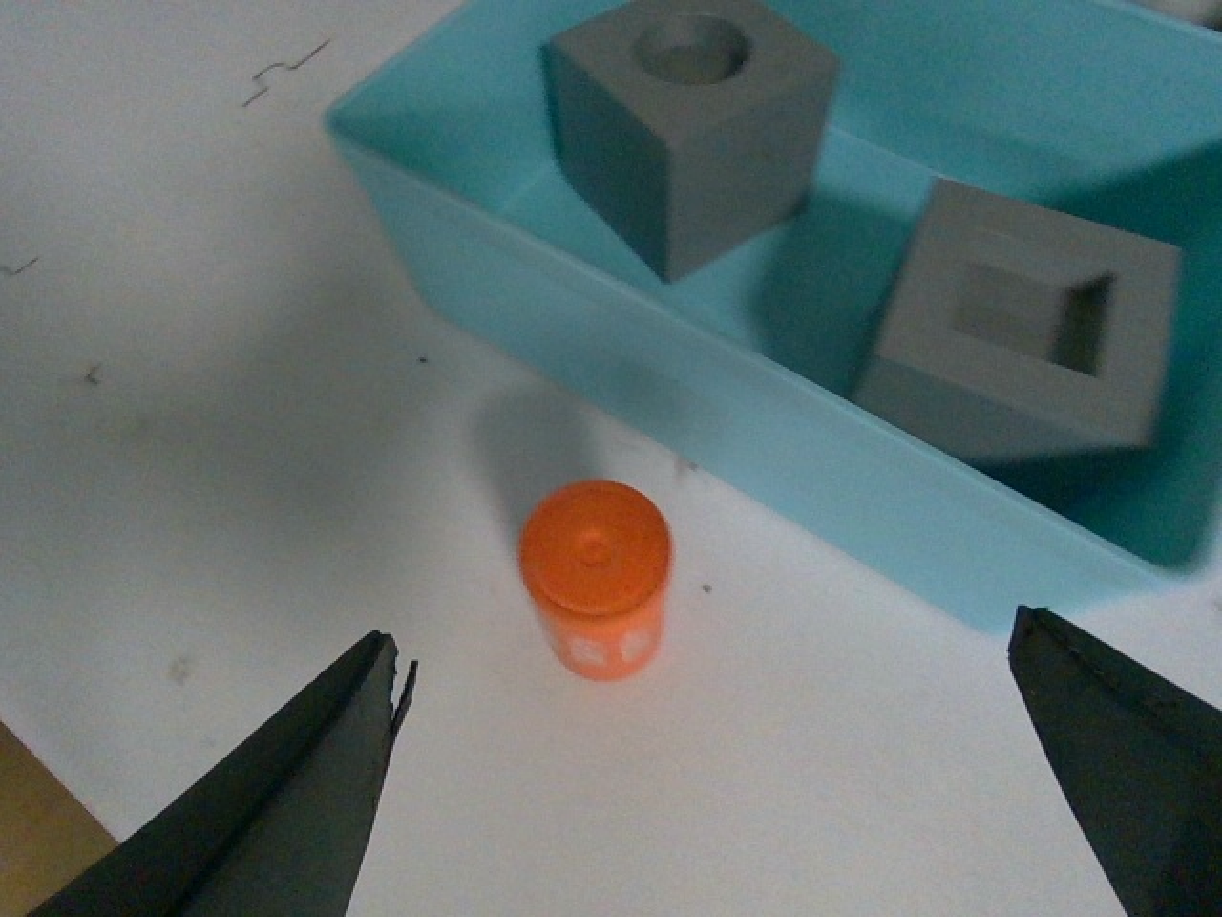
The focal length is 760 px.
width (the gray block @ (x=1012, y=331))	3.6 inches
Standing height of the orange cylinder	3.3 inches
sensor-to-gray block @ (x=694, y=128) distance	11.9 inches
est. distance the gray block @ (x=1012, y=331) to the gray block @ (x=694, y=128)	5.6 inches
